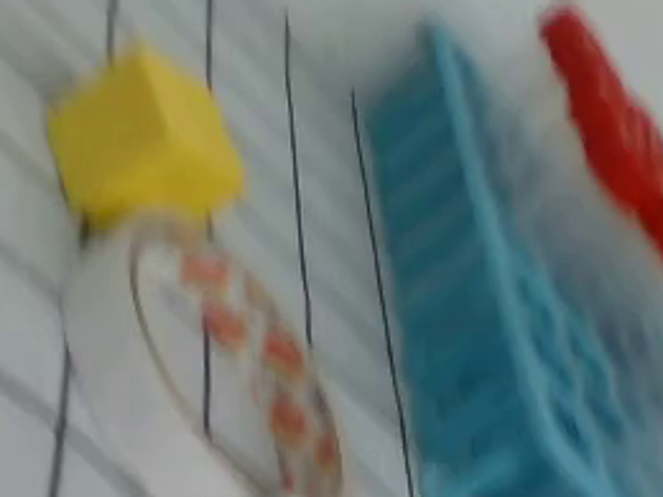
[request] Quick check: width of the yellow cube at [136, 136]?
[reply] 4.7 centimeters
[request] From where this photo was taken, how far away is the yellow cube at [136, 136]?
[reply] 40.0 centimeters
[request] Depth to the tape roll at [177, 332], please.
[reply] 41.4 centimeters
